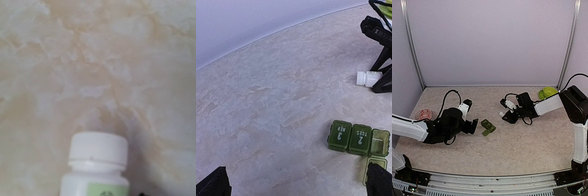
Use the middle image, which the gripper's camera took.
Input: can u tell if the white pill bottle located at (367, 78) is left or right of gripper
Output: right
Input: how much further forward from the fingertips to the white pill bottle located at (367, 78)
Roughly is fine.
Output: approximately 0.20 metres
